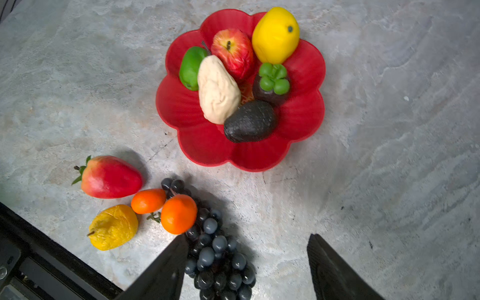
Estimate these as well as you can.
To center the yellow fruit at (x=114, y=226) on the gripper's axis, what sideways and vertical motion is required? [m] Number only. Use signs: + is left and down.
(+0.173, +0.099)

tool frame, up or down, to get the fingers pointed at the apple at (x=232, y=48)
up

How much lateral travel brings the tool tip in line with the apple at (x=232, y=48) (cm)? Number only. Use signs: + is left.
+1.8

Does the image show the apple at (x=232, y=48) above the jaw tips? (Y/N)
Y

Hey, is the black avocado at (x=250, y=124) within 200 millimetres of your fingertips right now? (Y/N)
Y

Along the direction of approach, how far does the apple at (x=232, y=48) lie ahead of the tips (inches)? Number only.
8.6

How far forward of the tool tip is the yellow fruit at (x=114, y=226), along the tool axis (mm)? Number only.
95

